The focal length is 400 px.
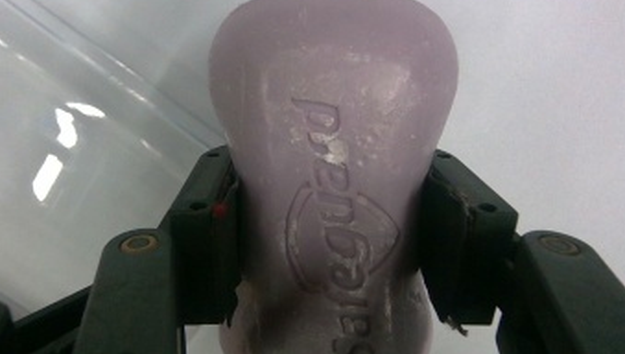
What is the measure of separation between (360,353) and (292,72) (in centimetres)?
5.3

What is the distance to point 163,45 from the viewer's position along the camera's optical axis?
123mm

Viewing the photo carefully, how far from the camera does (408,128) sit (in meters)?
0.07

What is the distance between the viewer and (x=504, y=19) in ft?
0.41

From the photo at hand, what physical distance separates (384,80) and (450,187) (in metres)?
0.03

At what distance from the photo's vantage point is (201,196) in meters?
0.07

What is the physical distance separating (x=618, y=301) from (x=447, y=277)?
0.085 feet

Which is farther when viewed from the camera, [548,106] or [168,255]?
[548,106]

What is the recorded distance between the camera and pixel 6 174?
129 millimetres

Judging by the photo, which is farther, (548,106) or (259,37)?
(548,106)

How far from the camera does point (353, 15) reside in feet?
0.22

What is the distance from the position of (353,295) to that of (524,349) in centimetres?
2.9

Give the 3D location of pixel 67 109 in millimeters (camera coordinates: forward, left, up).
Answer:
(125, 81, 22)

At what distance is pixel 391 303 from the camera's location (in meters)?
0.08

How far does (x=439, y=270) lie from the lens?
0.08 meters

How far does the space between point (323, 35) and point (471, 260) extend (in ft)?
0.15

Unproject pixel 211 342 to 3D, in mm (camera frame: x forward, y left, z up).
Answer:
(148, 38, -61)

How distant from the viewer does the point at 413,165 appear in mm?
75

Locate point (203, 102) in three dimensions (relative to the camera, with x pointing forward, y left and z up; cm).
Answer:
(12.7, 3.5, 2.4)

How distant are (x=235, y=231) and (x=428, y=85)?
0.04m

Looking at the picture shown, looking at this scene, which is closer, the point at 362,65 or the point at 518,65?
the point at 362,65
